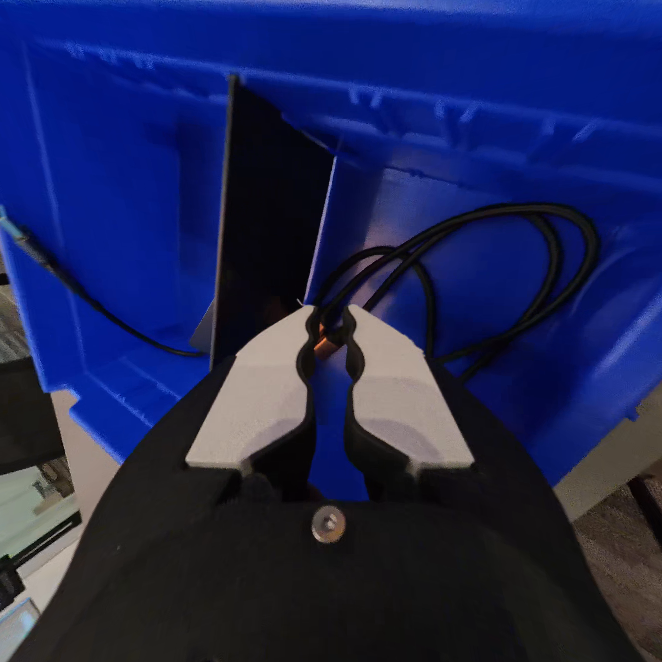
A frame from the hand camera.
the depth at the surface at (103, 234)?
roughly 19.0 centimetres
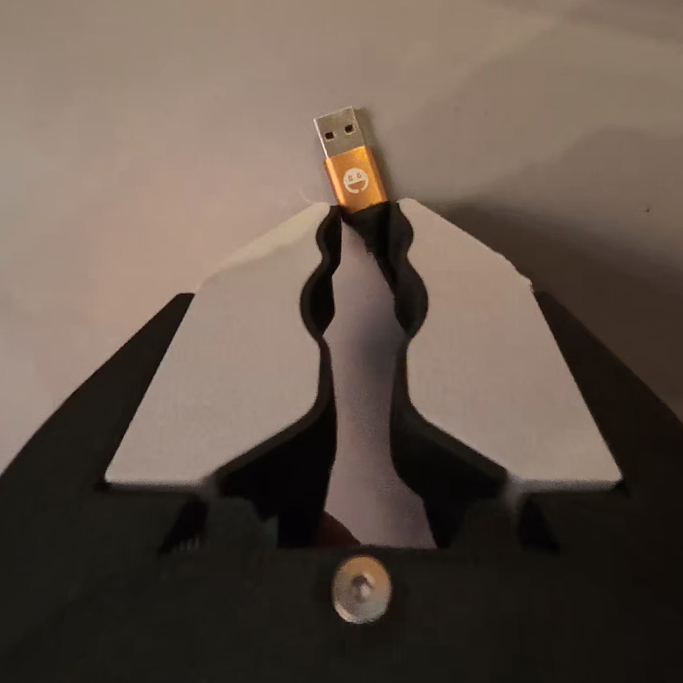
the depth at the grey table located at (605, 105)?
roughly 11.5 centimetres
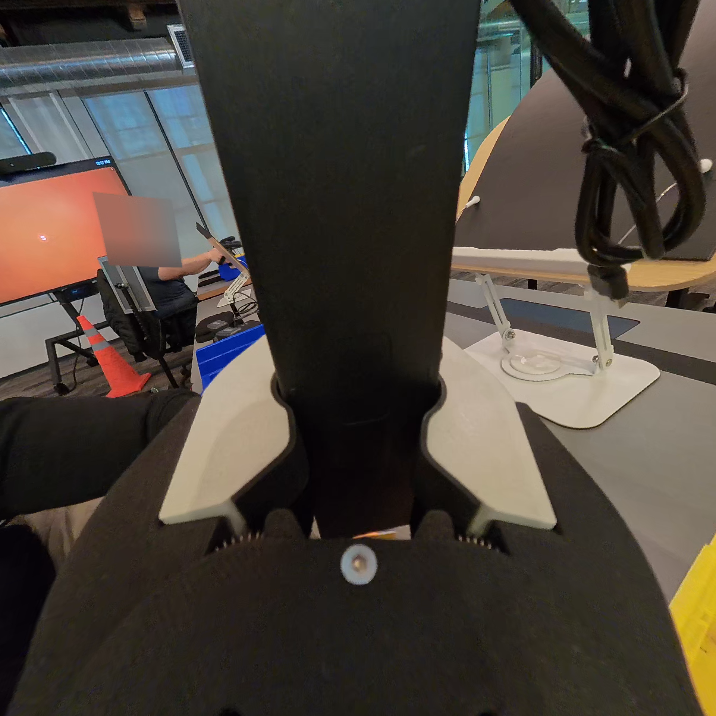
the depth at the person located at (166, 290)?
roughly 193.9 centimetres
